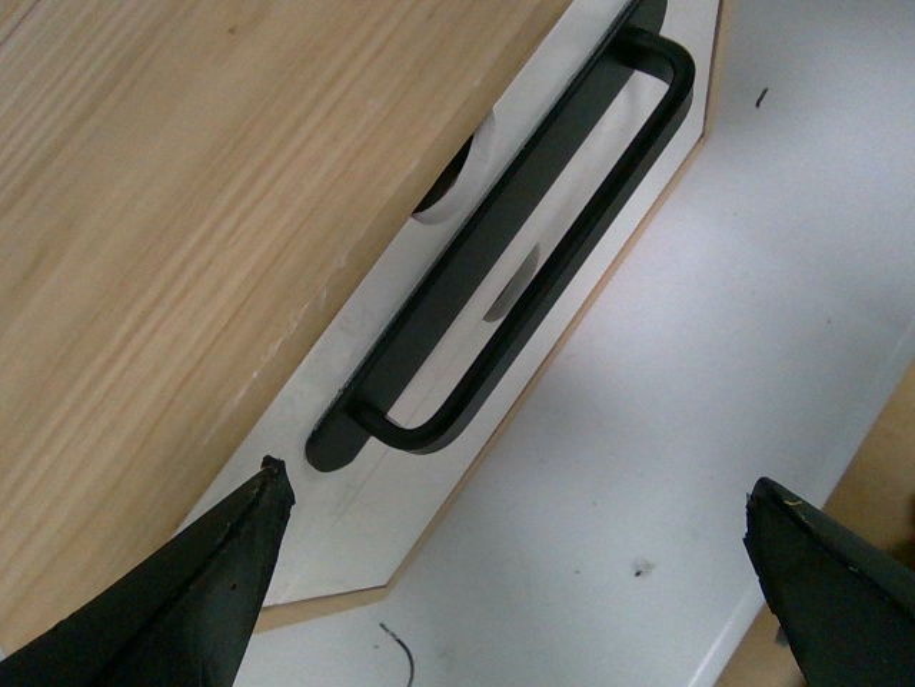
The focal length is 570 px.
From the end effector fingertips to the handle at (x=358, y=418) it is 9.2 centimeters.
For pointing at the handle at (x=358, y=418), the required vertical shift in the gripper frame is down.
